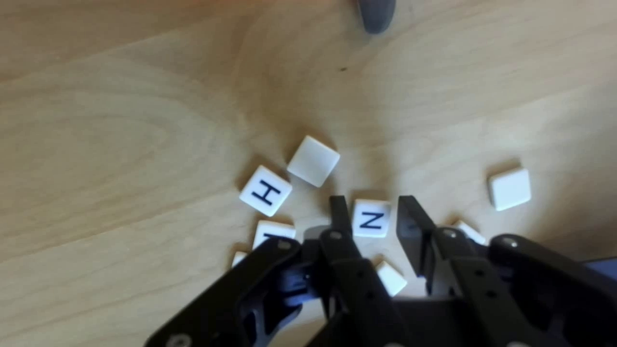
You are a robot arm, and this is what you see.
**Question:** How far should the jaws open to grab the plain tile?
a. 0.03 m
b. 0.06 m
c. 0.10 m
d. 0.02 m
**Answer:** d

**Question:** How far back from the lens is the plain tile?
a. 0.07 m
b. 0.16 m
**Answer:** b

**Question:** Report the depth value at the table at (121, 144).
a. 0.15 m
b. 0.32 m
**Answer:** a

